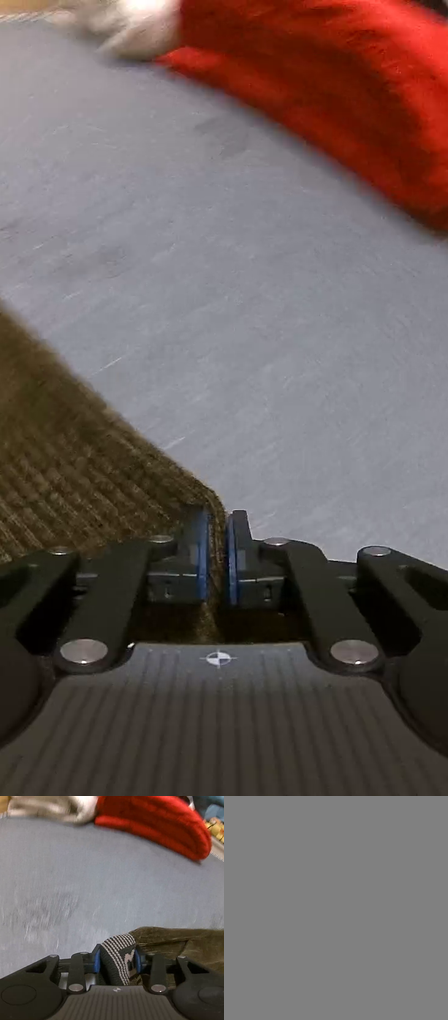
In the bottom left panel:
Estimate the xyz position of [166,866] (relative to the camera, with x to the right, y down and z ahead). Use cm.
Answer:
(17.1, -13.4, 40.3)

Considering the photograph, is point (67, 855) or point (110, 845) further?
point (110, 845)

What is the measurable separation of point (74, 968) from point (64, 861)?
0.820 ft

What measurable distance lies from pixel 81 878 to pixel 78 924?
0.100m

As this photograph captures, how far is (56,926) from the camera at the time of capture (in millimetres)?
178

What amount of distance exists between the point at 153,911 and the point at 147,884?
7.8cm

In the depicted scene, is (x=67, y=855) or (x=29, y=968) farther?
(x=67, y=855)

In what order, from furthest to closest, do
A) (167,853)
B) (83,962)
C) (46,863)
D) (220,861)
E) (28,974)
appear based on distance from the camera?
(220,861) > (167,853) > (46,863) > (83,962) > (28,974)

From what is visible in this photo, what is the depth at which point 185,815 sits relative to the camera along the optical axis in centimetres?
38.8

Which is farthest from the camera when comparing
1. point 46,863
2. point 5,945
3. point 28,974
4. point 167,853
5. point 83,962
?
point 167,853

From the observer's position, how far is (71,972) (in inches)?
2.91

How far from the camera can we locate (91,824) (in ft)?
1.570

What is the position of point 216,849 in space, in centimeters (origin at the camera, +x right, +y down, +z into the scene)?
(89.9, -52.8, 88.9)

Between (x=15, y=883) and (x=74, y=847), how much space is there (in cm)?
17.6

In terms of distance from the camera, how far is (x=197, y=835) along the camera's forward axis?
0.445m

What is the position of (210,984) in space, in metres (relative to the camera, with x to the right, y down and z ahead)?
(0.051, 0.040, 0.051)

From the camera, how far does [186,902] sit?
0.303m

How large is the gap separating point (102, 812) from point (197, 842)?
41.0 cm

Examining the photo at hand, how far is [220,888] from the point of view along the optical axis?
456 millimetres

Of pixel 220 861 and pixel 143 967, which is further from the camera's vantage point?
pixel 220 861

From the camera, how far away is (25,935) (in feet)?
0.514

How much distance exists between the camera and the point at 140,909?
0.244m

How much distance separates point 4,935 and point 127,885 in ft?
0.771
